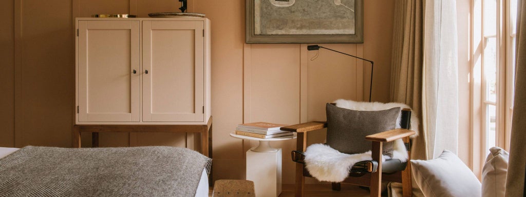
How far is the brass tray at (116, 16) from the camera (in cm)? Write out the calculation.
Edges: (91, 15), (136, 16)
Actual span ≈ 32.5 cm
Apparent span = √((136 - 91)² + (16 - 15)²) = 45 px
Focal length ≈ 430 px
Distance = focal length · actual span / apparent span = 430 · 32.5 / 45 = 310.6 cm
